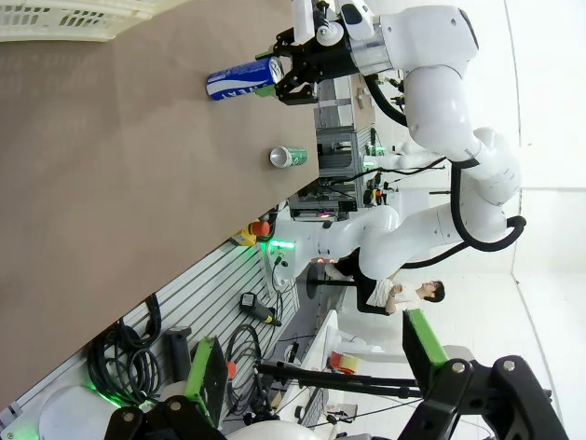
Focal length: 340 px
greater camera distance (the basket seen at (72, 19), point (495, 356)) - point (495, 356)
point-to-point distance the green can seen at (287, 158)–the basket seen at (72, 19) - 59.8 cm
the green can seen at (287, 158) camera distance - 79.9 cm
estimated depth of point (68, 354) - 30.4 cm
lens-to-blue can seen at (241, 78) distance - 52.2 cm
